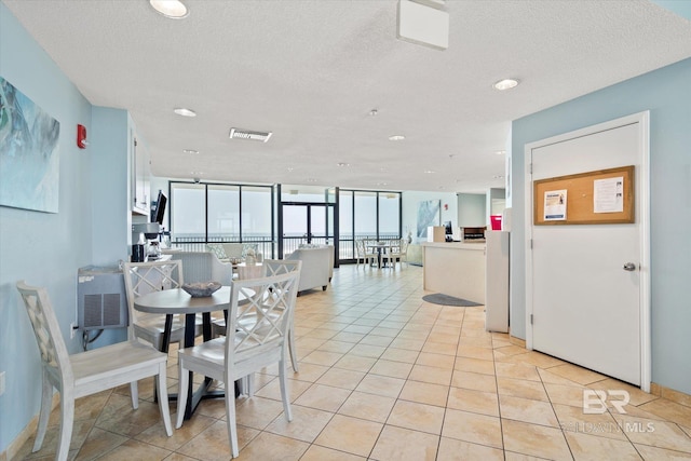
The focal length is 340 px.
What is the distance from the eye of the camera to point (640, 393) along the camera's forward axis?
2.52 metres

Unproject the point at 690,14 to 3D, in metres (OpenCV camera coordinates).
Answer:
(1.91, -1.19, 1.88)

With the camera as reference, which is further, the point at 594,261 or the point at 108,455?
the point at 594,261

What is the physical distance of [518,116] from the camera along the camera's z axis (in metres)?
3.46

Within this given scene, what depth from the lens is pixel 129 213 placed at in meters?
3.41

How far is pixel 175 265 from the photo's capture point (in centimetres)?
321

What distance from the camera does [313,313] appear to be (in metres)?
4.91

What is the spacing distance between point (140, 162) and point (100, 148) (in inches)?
33.3

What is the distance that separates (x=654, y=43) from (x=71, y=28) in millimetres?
3541

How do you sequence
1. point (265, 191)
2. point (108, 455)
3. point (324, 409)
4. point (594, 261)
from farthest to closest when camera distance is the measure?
point (265, 191), point (594, 261), point (324, 409), point (108, 455)

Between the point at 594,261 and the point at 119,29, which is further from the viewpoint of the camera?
the point at 594,261

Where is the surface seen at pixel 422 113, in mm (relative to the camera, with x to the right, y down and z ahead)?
(778, -1175, 3426)

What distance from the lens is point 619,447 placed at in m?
1.89

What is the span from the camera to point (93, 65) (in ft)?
7.97

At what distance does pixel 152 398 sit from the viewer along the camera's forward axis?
8.03 feet

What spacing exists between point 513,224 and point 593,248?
2.79ft

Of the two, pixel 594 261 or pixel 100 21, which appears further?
pixel 594 261

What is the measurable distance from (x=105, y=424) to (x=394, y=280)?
6.42 m

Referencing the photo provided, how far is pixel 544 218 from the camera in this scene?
3.26m

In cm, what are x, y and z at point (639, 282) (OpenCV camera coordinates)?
(222, 39, 257)

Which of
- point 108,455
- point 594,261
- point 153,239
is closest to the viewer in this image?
point 108,455

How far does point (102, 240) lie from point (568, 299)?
438 centimetres

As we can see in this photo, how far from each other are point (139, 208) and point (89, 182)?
3.01ft
